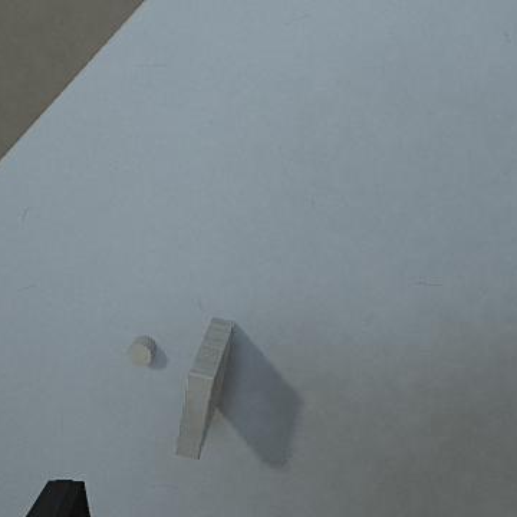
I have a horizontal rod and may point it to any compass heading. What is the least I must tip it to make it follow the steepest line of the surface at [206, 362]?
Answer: 90°.
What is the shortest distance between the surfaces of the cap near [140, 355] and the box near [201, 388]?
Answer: 3.5 cm.
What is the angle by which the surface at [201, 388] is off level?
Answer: 0°.
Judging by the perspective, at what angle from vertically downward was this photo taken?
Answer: 21°.
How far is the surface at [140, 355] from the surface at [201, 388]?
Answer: 8.7 cm.
